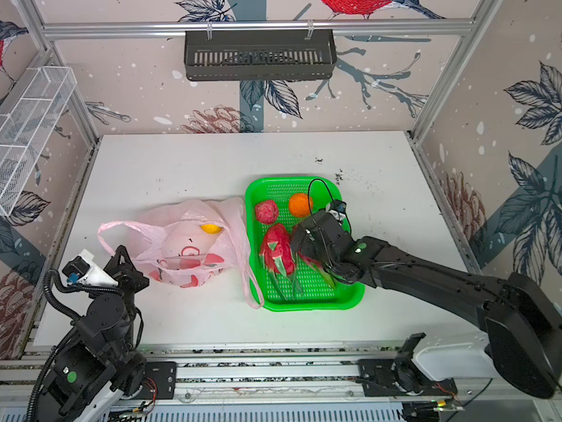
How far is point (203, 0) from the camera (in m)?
0.939
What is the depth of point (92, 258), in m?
0.623
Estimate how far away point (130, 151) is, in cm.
122.9
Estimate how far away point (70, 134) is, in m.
1.162
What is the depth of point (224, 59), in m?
1.100
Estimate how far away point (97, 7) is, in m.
0.939
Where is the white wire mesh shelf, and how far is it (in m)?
(12, 144), 0.795 m
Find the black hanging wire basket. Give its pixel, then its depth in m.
(228, 55), 1.103 m
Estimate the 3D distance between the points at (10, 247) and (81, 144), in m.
0.492
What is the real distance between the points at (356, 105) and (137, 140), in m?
0.805
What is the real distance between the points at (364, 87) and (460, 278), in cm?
79.0
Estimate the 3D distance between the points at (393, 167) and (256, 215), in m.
0.537
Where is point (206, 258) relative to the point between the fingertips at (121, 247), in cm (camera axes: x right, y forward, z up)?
17.0, 12.9, -5.8
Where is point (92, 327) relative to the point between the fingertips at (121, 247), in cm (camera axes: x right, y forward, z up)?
2.9, -21.4, -7.0
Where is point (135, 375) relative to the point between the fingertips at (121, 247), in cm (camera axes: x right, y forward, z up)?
5.4, -7.9, -22.5
